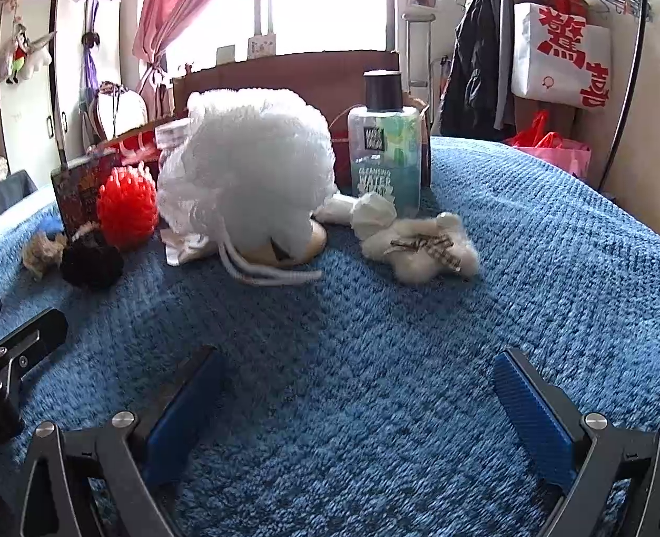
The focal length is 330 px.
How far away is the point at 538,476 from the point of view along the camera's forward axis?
0.216 feet

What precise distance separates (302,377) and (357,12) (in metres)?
2.12

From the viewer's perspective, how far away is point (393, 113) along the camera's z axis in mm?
186

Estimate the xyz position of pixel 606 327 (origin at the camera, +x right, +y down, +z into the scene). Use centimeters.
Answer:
(12.8, 3.0, 11.0)

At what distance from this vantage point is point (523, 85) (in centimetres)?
74.2

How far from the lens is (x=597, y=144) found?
0.76 m

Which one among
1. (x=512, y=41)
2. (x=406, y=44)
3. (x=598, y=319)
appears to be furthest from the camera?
(x=406, y=44)

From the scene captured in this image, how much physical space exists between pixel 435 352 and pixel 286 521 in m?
0.08

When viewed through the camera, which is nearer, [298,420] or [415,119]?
[298,420]

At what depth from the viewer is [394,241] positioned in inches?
6.45

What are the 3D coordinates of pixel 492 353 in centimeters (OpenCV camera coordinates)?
(6.2, 3.3, 11.2)

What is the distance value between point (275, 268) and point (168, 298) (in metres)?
0.06

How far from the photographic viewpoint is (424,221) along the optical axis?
0.18 metres

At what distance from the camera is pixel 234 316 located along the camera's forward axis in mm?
142

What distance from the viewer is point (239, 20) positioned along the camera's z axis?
5.141 feet

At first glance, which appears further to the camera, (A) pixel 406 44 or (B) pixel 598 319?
(A) pixel 406 44

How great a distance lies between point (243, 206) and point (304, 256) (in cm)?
4.7

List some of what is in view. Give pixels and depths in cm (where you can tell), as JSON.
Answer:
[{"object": "white pouf", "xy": [247, 174], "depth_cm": 13.9}, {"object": "cleansing water bottle", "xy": [387, 159]}, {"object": "small cream plush star", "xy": [421, 248], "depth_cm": 15.7}]
